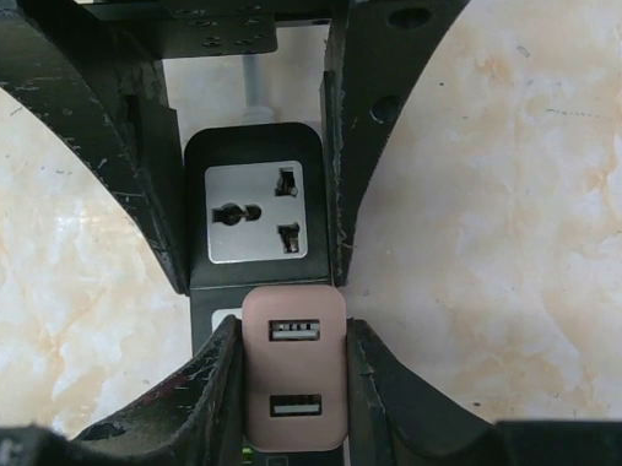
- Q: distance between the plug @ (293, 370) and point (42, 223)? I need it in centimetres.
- Approx. 14.3 cm
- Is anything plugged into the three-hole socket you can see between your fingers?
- No, the three-hole socket is empty.
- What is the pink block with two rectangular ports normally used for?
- Charging devices over USB
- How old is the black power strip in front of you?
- Can't tell from the photo
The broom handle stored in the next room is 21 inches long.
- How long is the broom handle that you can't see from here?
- The broom handle is 21 inches long.
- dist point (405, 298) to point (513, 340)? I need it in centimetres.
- Approx. 4.6 cm
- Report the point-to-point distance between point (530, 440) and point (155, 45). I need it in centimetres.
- Approx. 15.3 cm
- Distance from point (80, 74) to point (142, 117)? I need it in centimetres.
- Approx. 3.5 cm
